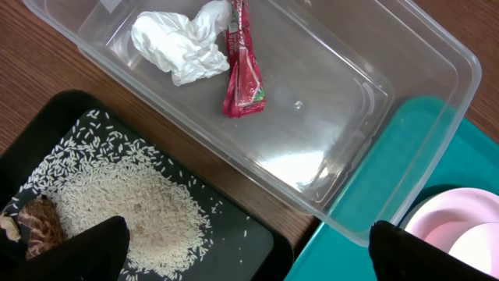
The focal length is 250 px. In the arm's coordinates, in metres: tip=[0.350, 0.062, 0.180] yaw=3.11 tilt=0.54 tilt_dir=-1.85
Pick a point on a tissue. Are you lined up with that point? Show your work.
Tissue: pixel (174, 40)
Spot straight below the gripper: (223, 183)
Gap right in the image ≈ -0.049 m
Gap up in the image ≈ 0.130 m
Image right, in the arm's axes = (cos(yaw), sin(yaw)) = (cos(3.11), sin(3.11)) = (-1.000, 0.032)
Image up, in the arm's axes = (-sin(yaw), cos(yaw)) = (-0.032, -1.000)
Move = gap right · image right + gap up · image up = -0.049 · (-1.000, 0.032) + 0.130 · (-0.032, -1.000) = (0.045, -0.132) m
New position = tip + move = (0.350, 0.062) + (0.045, -0.132) = (0.395, -0.070) m
Length of the move = √(0.045² + (-0.132)²) = 0.139 m
Lined up (within 0.02 m)? 0.139 ≥ 0.02, so no
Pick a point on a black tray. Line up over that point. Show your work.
Black tray: pixel (263, 254)
Spot straight below the gripper: (223, 183)
Gap right in the image ≈ 0.045 m
Gap up in the image ≈ -0.077 m
Image right, in the arm's axes = (cos(yaw), sin(yaw)) = (cos(3.11), sin(3.11)) = (-1.000, 0.032)
Image up, in the arm's axes = (-sin(yaw), cos(yaw)) = (-0.032, -1.000)
Move = gap right · image right + gap up · image up = 0.045 · (-1.000, 0.032) + (-0.077) · (-0.032, -1.000) = (-0.043, 0.078) m
New position = tip + move = (0.350, 0.062) + (-0.043, 0.078) = (0.307, 0.140) m
Length of the move = √((-0.043)² + 0.078²) = 0.089 m
Lined up already (within 0.02 m)? 0.089 ≥ 0.02, so no
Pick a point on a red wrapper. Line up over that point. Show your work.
Red wrapper: pixel (245, 97)
Spot straight below the gripper: (223, 183)
Gap right in the image ≈ 0.018 m
Gap up in the image ≈ 0.090 m
Image right, in the arm's axes = (cos(yaw), sin(yaw)) = (cos(3.11), sin(3.11)) = (-1.000, 0.032)
Image up, in the arm's axes = (-sin(yaw), cos(yaw)) = (-0.032, -1.000)
Move = gap right · image right + gap up · image up = 0.018 · (-1.000, 0.032) + 0.090 · (-0.032, -1.000) = (-0.021, -0.089) m
New position = tip + move = (0.350, 0.062) + (-0.021, -0.089) = (0.329, -0.027) m
Length of the move = √((-0.021)² + (-0.089)²) = 0.091 m
Lined up already (within 0.02 m)? 0.091 ≥ 0.02, so no
